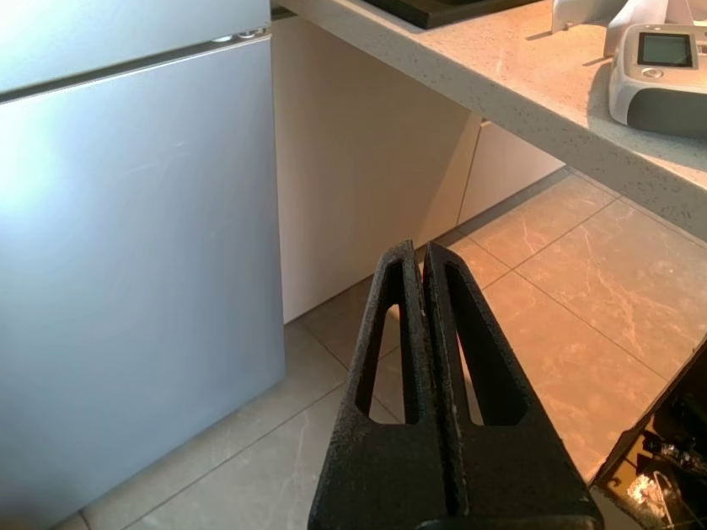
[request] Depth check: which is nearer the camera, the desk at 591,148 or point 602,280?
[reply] desk at 591,148
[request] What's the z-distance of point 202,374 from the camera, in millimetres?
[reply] 996
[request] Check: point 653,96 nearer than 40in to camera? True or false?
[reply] true
